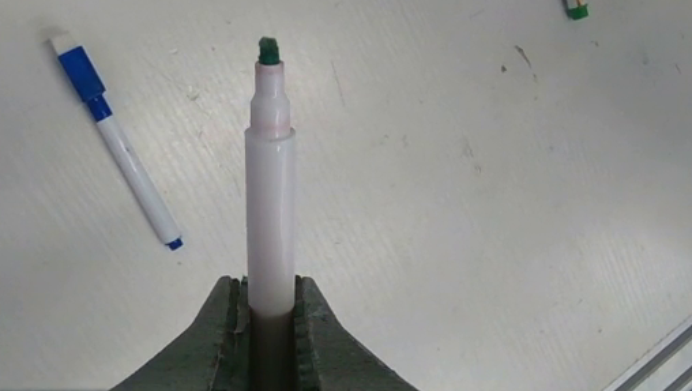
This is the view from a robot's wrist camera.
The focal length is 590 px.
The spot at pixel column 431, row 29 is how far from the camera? 13.3in
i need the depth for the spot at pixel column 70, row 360 10.7in
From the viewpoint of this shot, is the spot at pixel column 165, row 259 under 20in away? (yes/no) yes
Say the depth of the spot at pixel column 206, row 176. 11.5in
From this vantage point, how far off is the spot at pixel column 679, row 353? 17.8in
